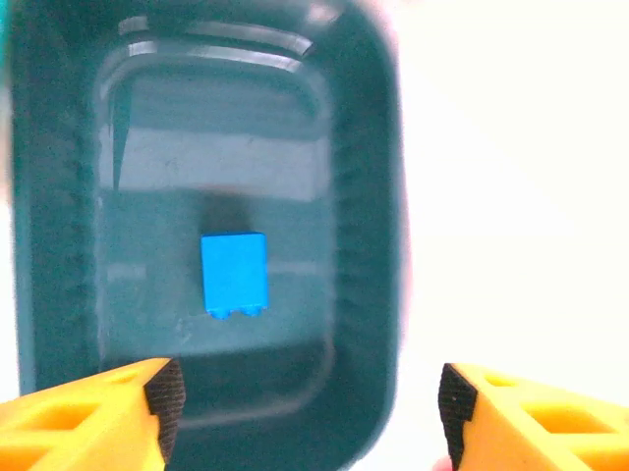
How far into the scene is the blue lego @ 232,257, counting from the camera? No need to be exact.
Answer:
20 cm
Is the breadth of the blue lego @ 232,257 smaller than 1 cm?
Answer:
No
